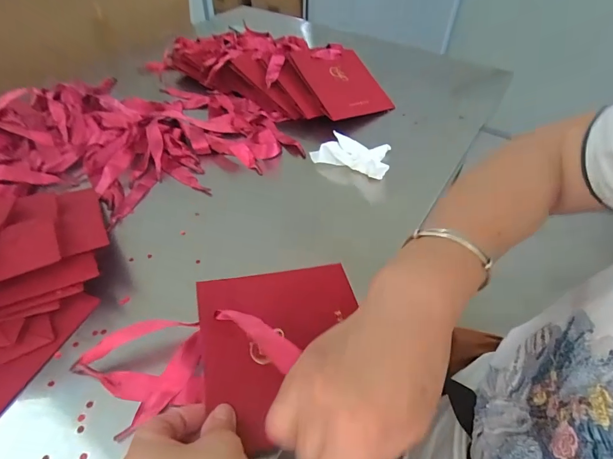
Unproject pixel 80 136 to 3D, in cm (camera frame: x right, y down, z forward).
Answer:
(-31.6, -13.0, 50.0)

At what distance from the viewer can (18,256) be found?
0.303 meters

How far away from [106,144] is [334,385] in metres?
0.450

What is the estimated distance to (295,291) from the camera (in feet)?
1.090

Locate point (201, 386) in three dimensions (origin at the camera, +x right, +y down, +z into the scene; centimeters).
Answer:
(-8.0, 12.0, 27.3)

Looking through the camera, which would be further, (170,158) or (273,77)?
(273,77)

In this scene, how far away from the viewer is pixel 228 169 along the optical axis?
520mm

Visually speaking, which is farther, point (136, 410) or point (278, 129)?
point (278, 129)

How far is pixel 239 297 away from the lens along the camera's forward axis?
0.317 meters

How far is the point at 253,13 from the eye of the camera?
0.930 metres

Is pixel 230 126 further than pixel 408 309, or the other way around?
pixel 230 126

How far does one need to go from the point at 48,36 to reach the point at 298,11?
6.462 feet

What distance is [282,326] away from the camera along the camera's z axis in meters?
0.308

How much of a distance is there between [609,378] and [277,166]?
0.426 meters

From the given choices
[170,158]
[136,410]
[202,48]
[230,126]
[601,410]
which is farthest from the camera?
[202,48]

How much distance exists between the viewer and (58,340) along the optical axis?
0.304 metres

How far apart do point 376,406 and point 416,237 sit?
0.117m

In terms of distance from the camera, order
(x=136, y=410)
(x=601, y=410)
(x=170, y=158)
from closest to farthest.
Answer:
1. (x=601, y=410)
2. (x=136, y=410)
3. (x=170, y=158)

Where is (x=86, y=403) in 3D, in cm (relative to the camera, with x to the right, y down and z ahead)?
(-17.2, 13.7, 28.0)

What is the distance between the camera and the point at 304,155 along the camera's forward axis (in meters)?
0.504

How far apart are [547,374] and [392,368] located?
13.1 cm

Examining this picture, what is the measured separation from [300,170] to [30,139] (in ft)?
1.177

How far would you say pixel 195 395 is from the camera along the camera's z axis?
271 millimetres
